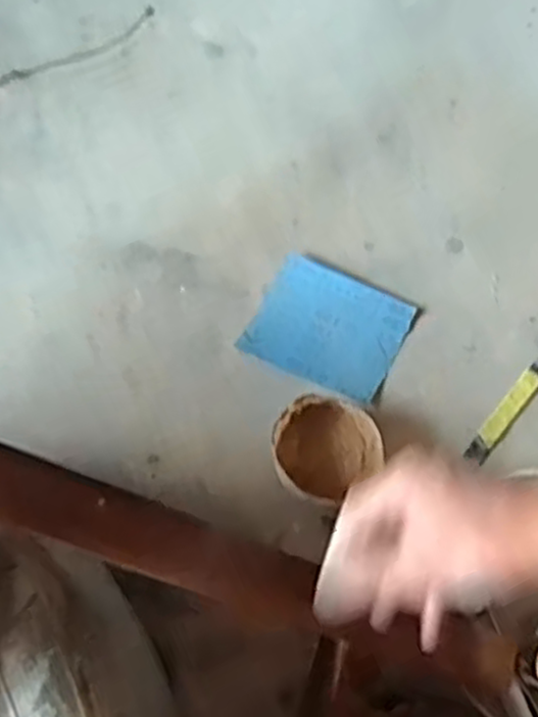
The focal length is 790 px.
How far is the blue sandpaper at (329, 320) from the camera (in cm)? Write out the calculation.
Edges: (263, 296), (395, 361)
True size ≈ 14.0 cm
Size in pixels = √((395 − 263)² + (361 − 296)²) = 147 px
Depth = focal length × true size / size in pixels = 790 × 14.0 / 147 = 75.2 cm
